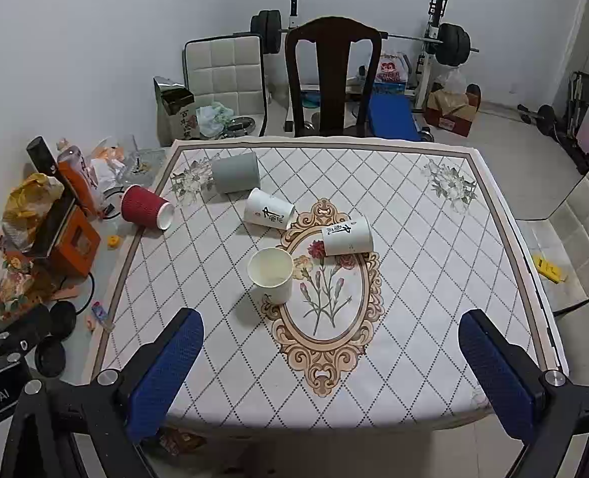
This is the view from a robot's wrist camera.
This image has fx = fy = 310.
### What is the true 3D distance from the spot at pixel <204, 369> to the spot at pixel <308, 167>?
523 mm

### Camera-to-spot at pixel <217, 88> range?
1414 mm

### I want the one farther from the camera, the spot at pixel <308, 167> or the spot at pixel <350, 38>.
The spot at pixel <350, 38>

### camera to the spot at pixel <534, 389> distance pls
58 mm

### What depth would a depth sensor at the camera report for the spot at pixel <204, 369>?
475 mm

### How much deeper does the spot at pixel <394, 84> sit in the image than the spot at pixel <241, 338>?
1409 mm

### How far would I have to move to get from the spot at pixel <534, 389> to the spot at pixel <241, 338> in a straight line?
492 mm

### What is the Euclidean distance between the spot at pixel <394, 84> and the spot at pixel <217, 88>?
1256 mm

